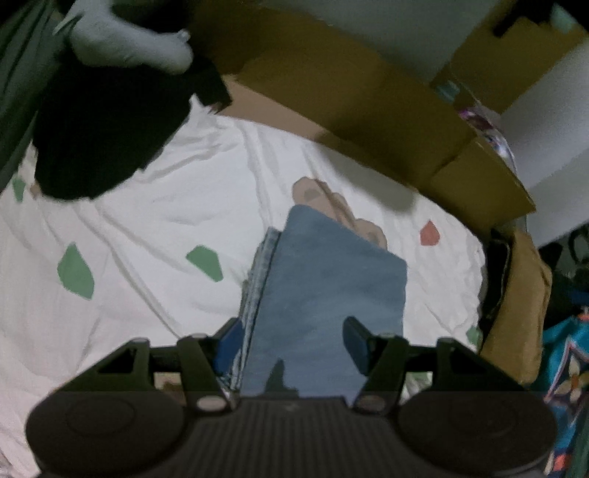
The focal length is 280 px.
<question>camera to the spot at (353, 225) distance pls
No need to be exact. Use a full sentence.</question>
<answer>The depth of the spot at (353, 225) is 47 cm.</answer>
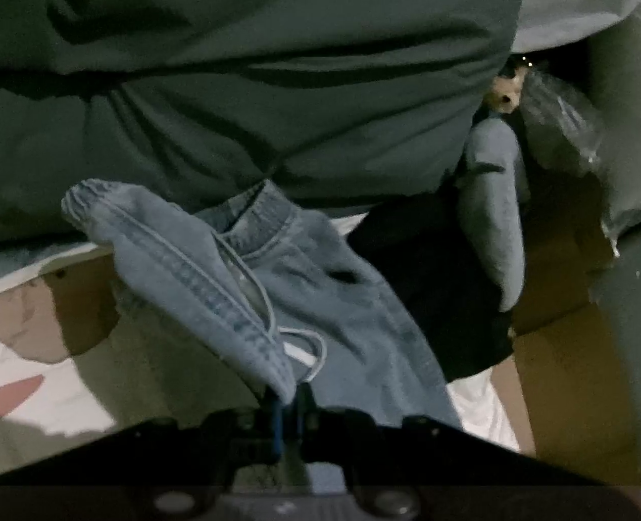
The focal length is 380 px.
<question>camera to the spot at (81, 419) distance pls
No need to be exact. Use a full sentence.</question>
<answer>The depth of the spot at (81, 419) is 26 cm.</answer>
